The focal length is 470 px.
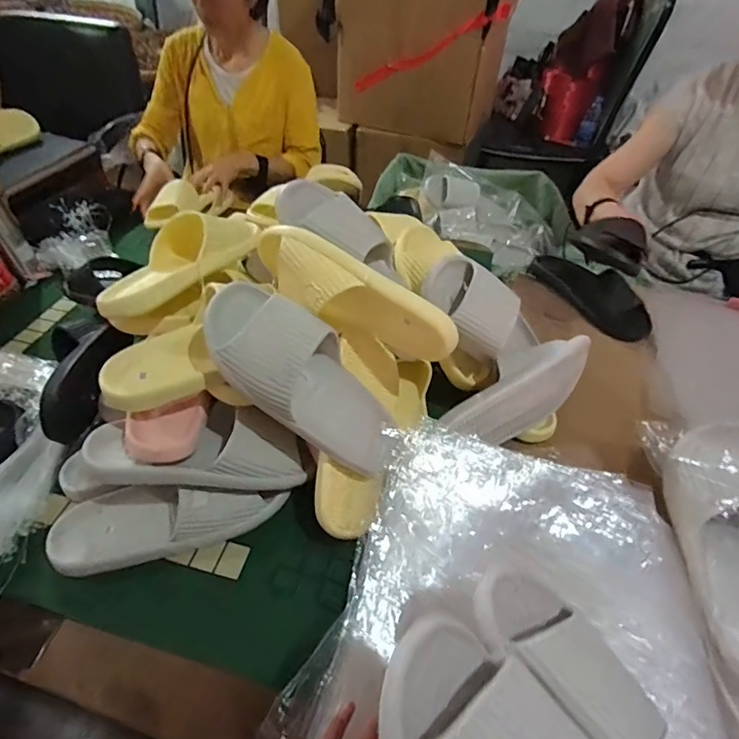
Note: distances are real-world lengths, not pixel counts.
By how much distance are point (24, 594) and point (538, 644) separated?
0.511 m

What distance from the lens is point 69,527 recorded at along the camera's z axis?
1.698 ft

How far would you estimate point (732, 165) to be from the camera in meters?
0.940

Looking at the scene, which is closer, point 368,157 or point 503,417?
point 503,417

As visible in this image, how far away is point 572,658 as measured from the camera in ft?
1.088

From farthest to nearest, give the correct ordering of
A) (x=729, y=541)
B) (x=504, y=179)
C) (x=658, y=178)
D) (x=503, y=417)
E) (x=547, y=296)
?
(x=504, y=179) → (x=658, y=178) → (x=547, y=296) → (x=503, y=417) → (x=729, y=541)

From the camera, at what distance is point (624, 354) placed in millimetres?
812

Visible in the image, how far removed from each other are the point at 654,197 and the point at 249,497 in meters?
1.071

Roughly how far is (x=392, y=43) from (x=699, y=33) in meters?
1.067

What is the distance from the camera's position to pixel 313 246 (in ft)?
1.633

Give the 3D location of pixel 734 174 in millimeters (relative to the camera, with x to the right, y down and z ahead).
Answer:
(704, -375, 941)

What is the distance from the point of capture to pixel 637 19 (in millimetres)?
1657

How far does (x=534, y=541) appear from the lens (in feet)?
1.642

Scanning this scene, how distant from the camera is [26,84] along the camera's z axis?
1.372 metres

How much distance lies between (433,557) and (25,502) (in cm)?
48.6

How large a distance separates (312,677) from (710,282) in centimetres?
108.0

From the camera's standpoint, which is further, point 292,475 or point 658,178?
point 658,178

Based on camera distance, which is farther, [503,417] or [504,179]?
[504,179]

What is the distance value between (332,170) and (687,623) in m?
0.816

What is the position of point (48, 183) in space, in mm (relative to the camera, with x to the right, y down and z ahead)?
(-692, -398, 1004)

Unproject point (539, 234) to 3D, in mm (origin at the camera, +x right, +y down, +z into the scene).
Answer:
(383, -302, 1083)

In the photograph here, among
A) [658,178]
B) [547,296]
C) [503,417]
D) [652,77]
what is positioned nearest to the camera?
[503,417]

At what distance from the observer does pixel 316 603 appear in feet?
1.638
